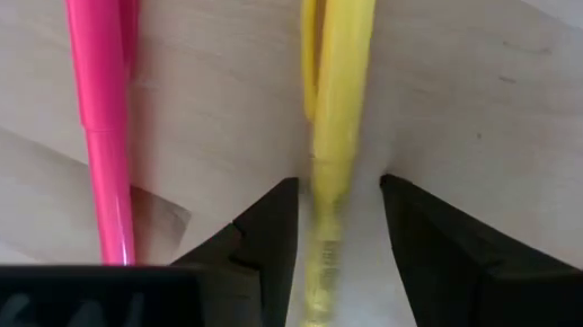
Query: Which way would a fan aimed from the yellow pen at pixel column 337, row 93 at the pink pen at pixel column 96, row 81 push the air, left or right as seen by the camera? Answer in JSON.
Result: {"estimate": "left"}
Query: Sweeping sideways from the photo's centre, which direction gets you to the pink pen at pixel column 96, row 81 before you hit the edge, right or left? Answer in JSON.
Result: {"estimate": "left"}
